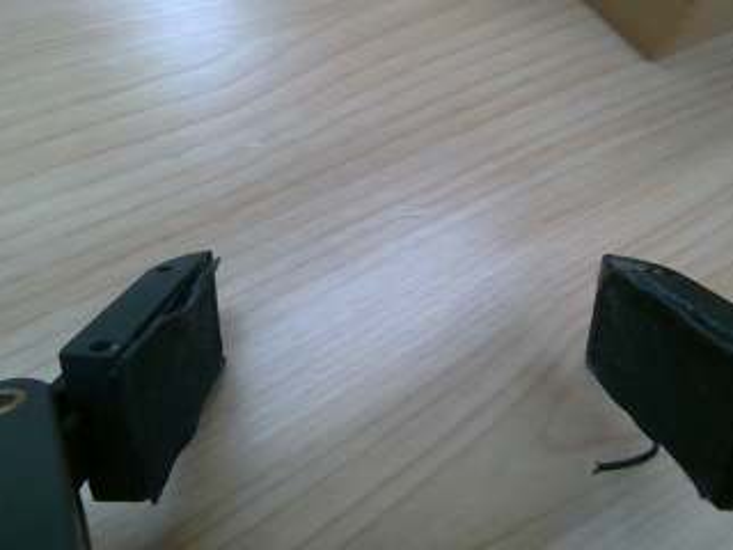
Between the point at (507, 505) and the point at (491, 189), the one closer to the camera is the point at (507, 505).
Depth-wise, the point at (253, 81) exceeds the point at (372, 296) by 2.5 cm.
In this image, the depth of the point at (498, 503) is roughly 9.8 cm.
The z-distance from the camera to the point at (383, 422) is 10.3 cm.
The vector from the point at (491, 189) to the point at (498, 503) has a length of 7.6 cm.
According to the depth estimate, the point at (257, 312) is 11.0 cm from the camera.
